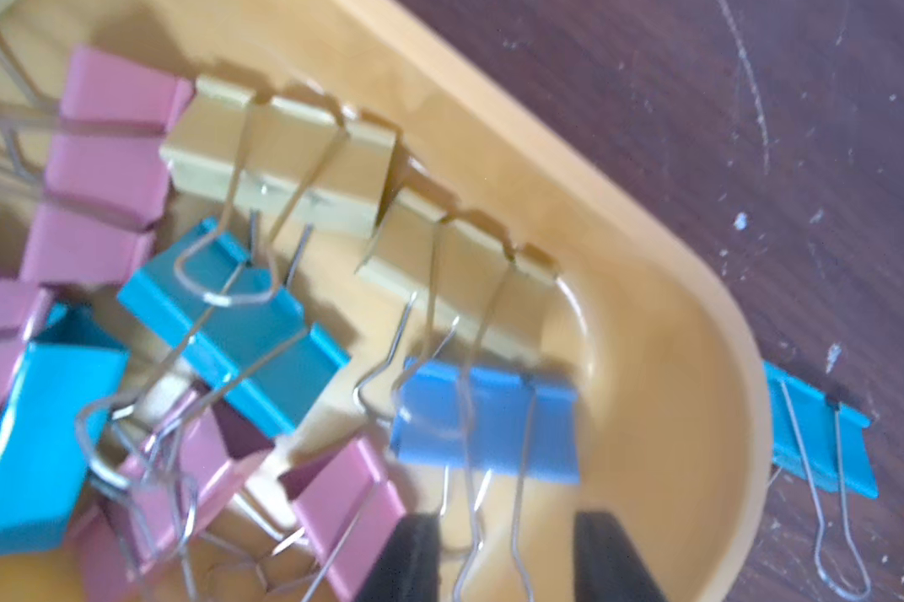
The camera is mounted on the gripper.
**Question:** If you swept your gaze across the photo from one side edge to the other, which edge, left or right, should you start from to reach the teal binder clip near 72,367 as early as possible?
A) right B) left
**Answer:** B

**Question:** Reading the photo right to left like a line of Arabic text, do you come to the pink clip near 105,170 after or before the photo's centre?
A) after B) before
**Answer:** A

**Question:** If you spun the picture half a turn, which of the teal binder clip near 72,367 or the pink clip near 105,170 would sit lower in the frame?
A) the pink clip B) the teal binder clip
**Answer:** A

**Question:** If I poke the pink clip near 105,170 on its left side, will it slide toward the centre of the photo?
A) no B) yes
**Answer:** B

